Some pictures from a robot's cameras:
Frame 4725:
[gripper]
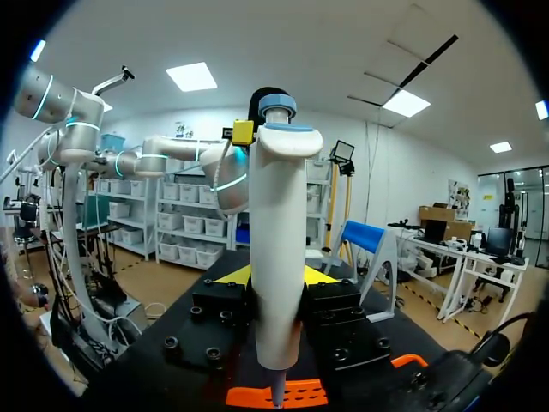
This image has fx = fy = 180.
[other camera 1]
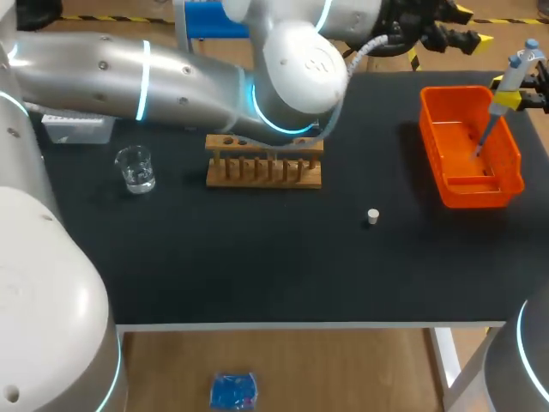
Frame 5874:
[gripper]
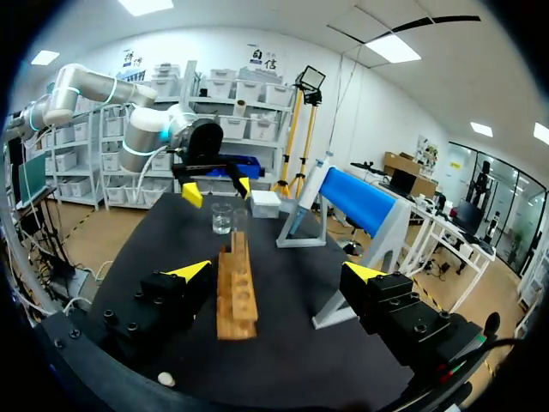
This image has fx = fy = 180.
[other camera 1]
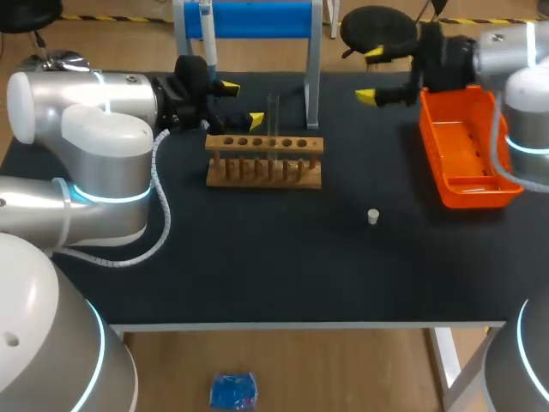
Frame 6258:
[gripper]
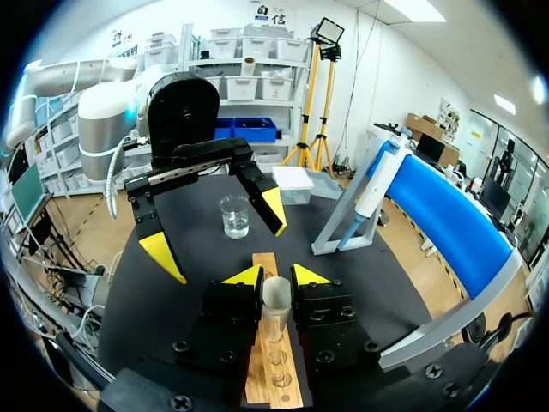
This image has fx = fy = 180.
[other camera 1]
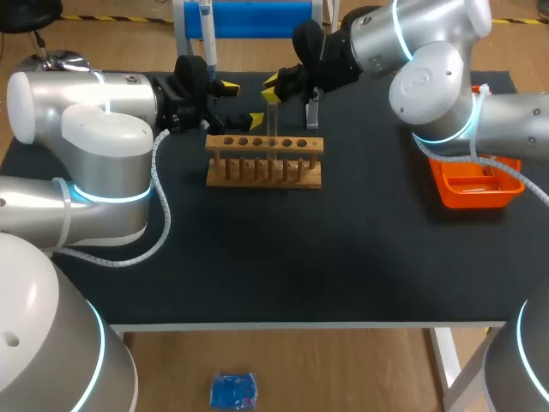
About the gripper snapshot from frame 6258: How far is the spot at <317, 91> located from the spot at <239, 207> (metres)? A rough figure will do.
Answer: 2.2 meters
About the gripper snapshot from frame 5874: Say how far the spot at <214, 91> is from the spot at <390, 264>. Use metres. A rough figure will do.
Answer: 2.1 meters
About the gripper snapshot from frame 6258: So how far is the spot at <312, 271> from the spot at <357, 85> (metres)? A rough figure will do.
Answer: 2.6 meters
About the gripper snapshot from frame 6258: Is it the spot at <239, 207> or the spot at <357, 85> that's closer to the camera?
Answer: the spot at <239, 207>
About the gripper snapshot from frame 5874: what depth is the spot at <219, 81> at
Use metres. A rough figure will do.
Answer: 1.6 meters
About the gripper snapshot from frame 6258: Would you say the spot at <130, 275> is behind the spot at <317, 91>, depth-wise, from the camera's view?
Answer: no
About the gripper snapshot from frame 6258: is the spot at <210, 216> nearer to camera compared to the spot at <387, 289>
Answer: no
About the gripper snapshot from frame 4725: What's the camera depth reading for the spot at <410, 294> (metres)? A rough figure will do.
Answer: 1.7 meters
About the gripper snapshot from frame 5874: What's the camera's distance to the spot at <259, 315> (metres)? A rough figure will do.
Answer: 0.3 meters
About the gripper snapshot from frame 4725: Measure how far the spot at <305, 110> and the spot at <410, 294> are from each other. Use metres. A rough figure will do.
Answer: 3.2 meters
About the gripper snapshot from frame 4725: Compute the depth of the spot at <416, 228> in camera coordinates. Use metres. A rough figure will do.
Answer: 1.9 meters
